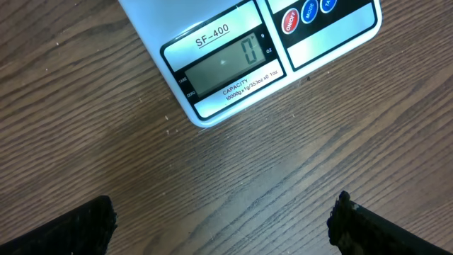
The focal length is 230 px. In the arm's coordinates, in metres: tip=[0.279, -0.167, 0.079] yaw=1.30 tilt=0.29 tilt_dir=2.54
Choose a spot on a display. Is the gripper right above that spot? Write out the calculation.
Display: pixel (241, 56)
Spot straight below the gripper: (215, 150)
Gap right in the picture: about 0.017 m
Gap up in the picture: about 0.070 m
Picture right, in the arm's axes = (cos(yaw), sin(yaw)) = (cos(1.30), sin(1.30)) = (0.267, 0.964)
Picture up, in the arm's axes = (-sin(yaw), cos(yaw)) = (-0.964, 0.267)
Move = gap right * picture right + gap up * picture up = 0.017 * (0.267, 0.964) + 0.070 * (-0.964, 0.267) = (-0.063, 0.035) m
Target = tip + move = (0.279, -0.167) + (-0.063, 0.035) = (0.216, -0.132) m
Distance to move = sqrt((-0.063)^2 + 0.035^2) = 0.072 m
Lined up (within 0.02 m)? 0.072 >= 0.02, so no
